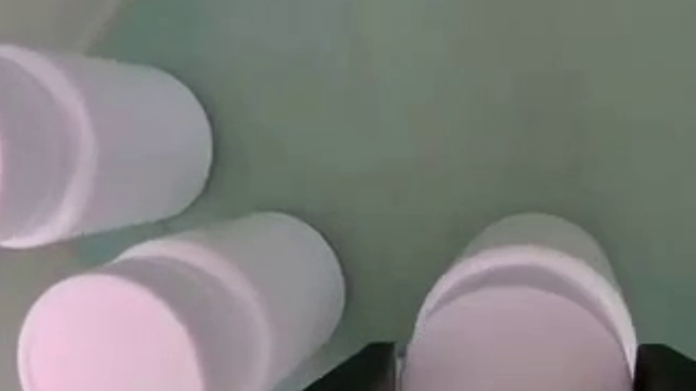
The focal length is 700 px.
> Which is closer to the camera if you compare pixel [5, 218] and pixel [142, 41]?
pixel [5, 218]
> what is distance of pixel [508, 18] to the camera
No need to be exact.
163 mm
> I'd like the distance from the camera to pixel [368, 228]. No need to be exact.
176 mm
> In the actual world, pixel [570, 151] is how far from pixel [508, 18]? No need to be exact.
34 mm
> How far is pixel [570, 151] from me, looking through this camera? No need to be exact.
161 mm
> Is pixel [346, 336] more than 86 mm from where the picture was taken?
yes
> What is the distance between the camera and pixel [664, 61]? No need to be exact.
154 mm
